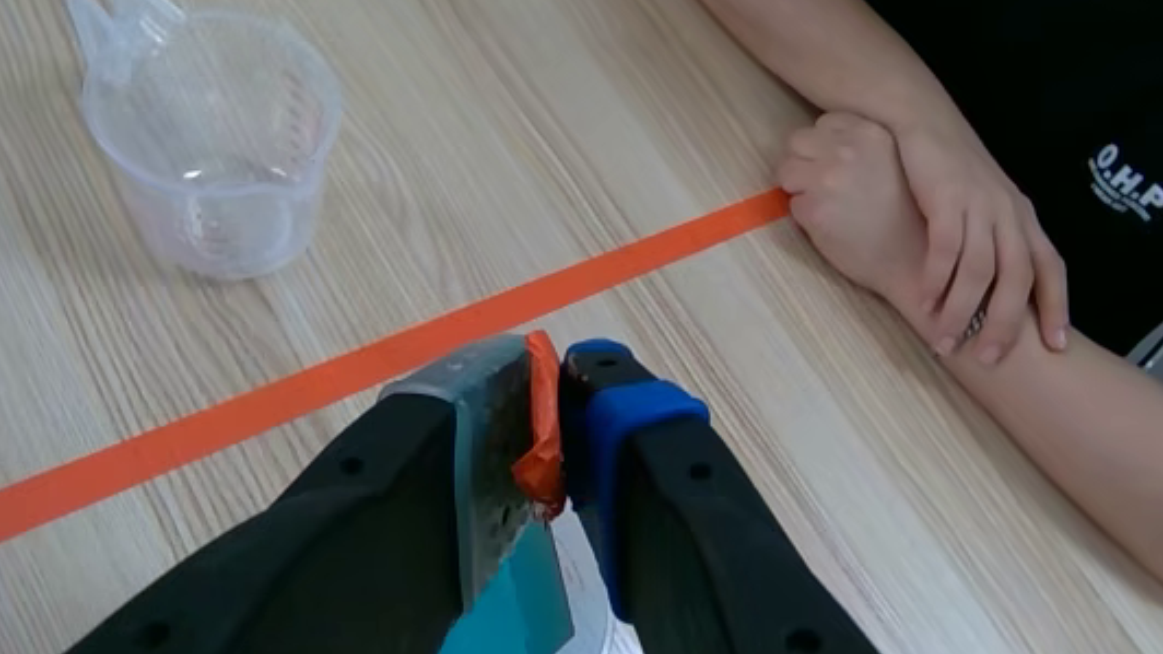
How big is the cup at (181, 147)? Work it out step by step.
Actual span ~ 10.9 cm
Opposite edges: (155, 253), (216, 12)
Span in the image = sqrt((216 - 155)**2 + (253 - 12)**2) = 249 px
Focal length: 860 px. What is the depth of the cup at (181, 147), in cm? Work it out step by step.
Depth = focal length * actual span / span in the image = 860 * 10.9 / 249 = 37.6 cm
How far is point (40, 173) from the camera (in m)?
0.387
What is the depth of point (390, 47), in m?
0.490
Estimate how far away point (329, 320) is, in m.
0.403
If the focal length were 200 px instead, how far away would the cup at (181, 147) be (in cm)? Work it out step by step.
Depth = focal length * actual span / span in the image = 200 * 10.9 / 249 = 8.8 cm
